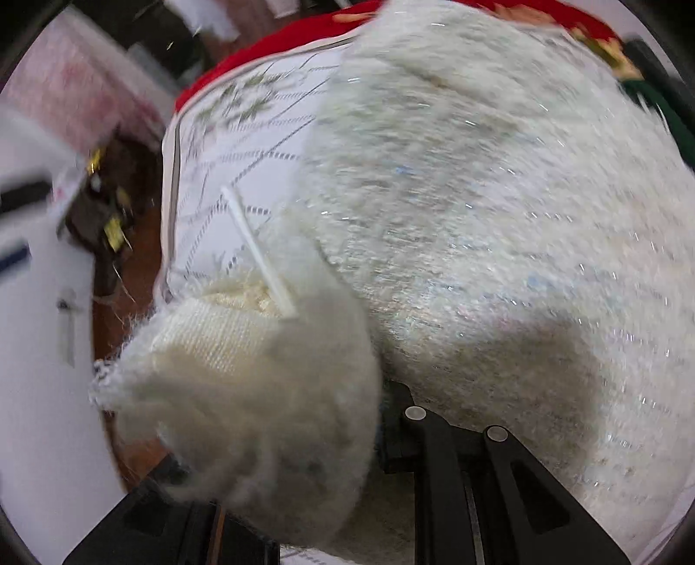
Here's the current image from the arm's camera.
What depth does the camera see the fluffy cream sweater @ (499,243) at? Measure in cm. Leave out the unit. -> 10.8
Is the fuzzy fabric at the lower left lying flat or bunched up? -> Bunched up
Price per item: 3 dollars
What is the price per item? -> The price per item is 3 dollars.
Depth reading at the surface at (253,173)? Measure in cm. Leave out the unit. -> 17.1
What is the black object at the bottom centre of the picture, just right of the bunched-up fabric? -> It is part of a black gripper with round metal screws.
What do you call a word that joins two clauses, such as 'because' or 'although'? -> A conjunction
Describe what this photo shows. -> A black gripper is by a bunched-up part of a fuzzy cream-white fabric item, which is spread over a white patterned surface in a room.
